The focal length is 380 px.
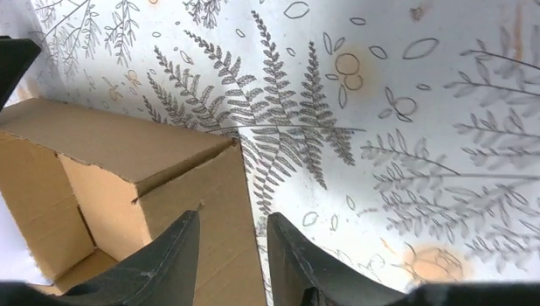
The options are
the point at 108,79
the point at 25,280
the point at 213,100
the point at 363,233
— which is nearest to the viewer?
the point at 363,233

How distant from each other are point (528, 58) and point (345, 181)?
74mm

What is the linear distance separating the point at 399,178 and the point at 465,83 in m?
0.041

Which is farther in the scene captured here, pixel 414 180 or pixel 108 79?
pixel 108 79

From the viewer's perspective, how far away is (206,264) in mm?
184

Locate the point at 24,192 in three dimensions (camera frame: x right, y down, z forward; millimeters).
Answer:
(-234, 37, 337)

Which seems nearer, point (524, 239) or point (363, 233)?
point (524, 239)

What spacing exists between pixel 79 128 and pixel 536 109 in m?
0.230

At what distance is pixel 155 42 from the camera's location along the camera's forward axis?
19.6cm

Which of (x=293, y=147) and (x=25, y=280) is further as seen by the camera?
(x=25, y=280)

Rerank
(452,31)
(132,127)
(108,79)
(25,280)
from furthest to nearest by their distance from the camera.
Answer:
(25,280)
(108,79)
(132,127)
(452,31)

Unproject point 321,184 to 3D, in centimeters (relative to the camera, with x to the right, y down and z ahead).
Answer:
(2.2, 1.4, 16.7)

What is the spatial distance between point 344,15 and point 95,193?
0.959ft

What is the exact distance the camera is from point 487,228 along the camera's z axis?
0.130m

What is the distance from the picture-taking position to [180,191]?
6.48 inches

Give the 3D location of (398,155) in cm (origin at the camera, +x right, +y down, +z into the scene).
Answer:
(4.5, 0.1, 13.9)

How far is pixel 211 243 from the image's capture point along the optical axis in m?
0.185

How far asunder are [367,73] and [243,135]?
72mm

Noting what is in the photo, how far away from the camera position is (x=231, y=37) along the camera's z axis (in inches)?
6.44

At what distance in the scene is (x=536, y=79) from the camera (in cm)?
10.6

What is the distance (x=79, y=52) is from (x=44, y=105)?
86 millimetres

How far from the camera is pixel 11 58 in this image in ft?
0.864

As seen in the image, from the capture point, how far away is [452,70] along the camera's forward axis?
0.117 m
